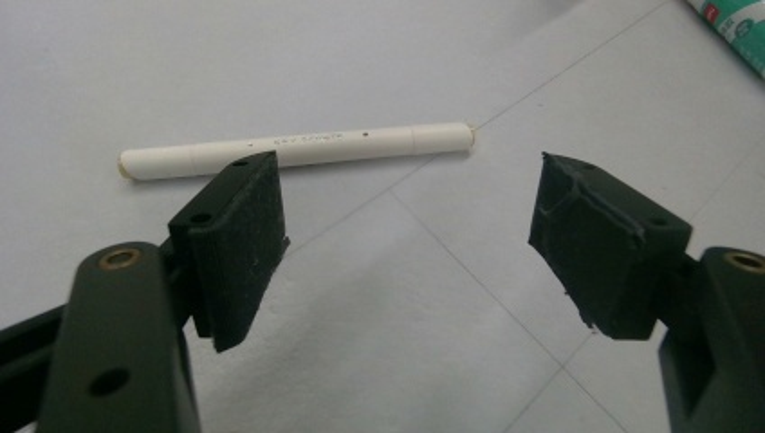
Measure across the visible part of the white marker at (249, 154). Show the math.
Real size ≈ 14.5 cm
Opposite edges: (120, 166), (474, 134)
Size in the image = √((474 - 120)² + (166 - 134)²) = 355 px
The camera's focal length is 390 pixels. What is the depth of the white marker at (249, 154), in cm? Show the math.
Distance from the camera = focal length × real size / size in the image = 390 × 14.5 / 355 = 15.9 cm
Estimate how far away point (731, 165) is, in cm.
18.4
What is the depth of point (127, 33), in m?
0.205
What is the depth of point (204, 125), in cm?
17.7
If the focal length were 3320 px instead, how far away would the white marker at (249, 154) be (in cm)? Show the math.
Distance from the camera = focal length × real size / size in the image = 3320 × 14.5 / 355 = 135.6 cm
